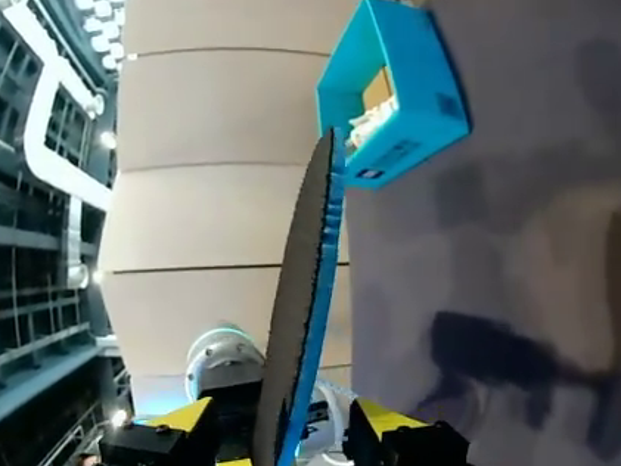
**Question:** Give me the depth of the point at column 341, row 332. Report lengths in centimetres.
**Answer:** It's about 183.5 centimetres away.

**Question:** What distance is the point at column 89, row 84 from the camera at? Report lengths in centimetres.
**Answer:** Around 467.4 centimetres.

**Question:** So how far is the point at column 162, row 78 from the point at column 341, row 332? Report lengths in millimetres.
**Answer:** 1977 millimetres or so.

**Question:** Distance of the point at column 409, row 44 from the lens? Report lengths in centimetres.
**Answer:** Roughly 45.0 centimetres.

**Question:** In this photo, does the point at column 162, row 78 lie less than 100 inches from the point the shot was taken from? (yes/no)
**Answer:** Yes.

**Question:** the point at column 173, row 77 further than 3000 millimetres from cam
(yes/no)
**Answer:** No.

